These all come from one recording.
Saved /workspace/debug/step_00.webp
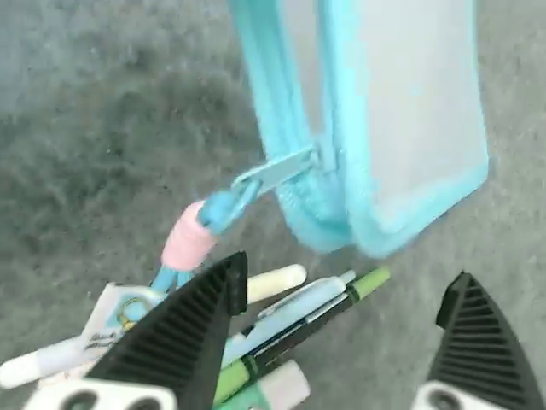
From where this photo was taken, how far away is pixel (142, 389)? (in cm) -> 7.4 centimetres
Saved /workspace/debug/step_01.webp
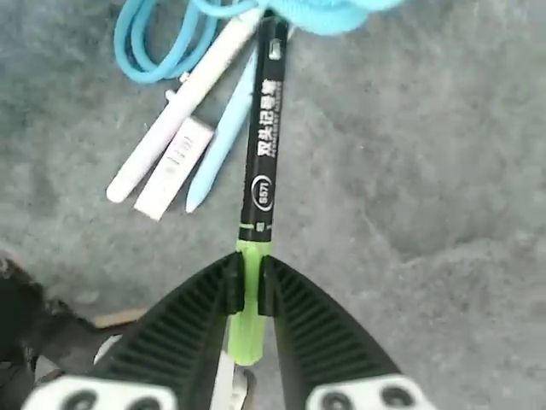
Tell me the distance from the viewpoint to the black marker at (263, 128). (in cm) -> 13.6 centimetres
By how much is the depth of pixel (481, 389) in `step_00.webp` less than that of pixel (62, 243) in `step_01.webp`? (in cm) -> 15.2 centimetres
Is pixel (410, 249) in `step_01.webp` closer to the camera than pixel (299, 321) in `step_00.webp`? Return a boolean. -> False
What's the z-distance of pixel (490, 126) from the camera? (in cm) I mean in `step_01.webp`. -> 22.0 centimetres
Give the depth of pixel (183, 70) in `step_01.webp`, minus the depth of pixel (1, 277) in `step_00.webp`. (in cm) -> 3.4 centimetres
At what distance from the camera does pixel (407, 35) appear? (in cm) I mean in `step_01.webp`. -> 20.2 centimetres
